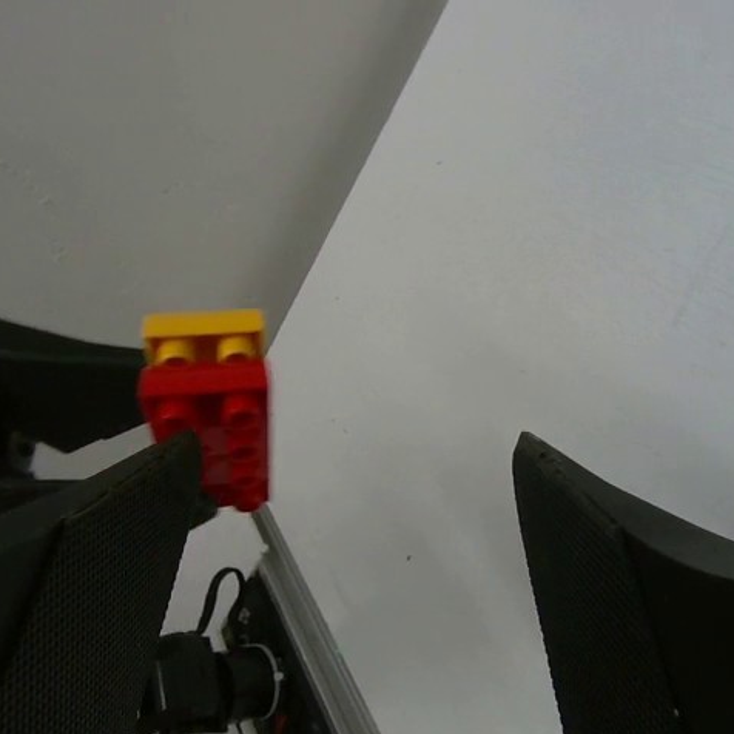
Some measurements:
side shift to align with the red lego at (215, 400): 0.037 metres to the left.
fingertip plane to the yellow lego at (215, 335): 0.029 metres.
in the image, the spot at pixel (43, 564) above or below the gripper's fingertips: Below.
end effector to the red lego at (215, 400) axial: 0.012 metres.
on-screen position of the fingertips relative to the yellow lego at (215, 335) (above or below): Below.
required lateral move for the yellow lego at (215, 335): Left.
